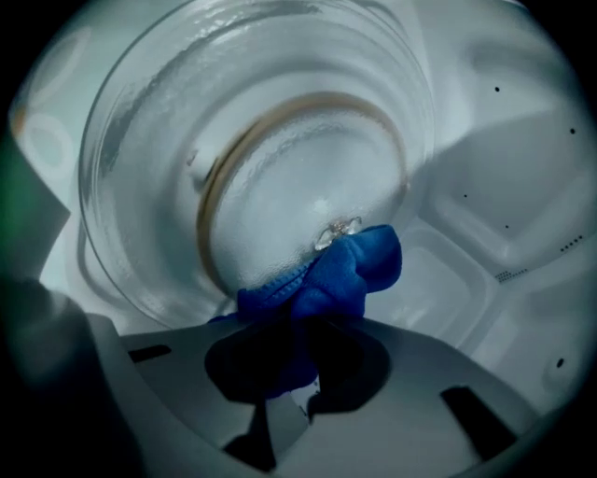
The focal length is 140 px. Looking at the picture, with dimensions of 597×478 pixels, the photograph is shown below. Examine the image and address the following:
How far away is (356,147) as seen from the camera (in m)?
0.068

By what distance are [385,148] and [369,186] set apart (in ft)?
0.094

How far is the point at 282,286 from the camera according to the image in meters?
0.098

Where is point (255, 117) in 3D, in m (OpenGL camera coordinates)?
(-0.016, 0.042, -0.038)

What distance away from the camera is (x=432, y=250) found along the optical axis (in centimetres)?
17.3

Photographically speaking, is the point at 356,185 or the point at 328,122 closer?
the point at 328,122

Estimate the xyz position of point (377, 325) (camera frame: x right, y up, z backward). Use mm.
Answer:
(42, -47, -65)

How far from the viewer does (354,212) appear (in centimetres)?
10.0

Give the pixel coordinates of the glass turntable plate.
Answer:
(176, 140)

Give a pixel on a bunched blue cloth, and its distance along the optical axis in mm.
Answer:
(347, 270), 94 mm

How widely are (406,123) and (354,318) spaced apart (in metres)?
0.138

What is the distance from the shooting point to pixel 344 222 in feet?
0.329

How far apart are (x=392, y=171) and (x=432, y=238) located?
0.514ft

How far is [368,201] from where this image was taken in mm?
102

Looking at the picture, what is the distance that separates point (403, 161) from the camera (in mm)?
94

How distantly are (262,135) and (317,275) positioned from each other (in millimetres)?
86

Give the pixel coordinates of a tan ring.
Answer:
[216, 176]

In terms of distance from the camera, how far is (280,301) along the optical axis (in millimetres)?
96

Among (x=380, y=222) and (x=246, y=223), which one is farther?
(x=380, y=222)

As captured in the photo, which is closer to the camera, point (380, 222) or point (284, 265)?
point (284, 265)

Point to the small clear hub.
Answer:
[338, 230]
